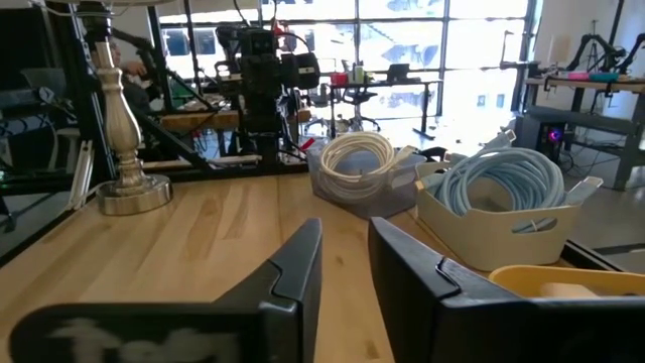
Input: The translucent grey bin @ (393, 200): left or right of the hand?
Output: right
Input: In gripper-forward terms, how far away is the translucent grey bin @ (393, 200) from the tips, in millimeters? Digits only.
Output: 398
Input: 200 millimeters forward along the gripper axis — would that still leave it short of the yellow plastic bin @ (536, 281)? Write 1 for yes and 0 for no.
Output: 0
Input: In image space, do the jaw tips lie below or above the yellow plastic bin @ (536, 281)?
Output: above
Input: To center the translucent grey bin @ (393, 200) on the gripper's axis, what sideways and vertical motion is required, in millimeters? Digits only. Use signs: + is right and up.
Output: 109, -166
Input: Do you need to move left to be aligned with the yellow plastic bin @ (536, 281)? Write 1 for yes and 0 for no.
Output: 0
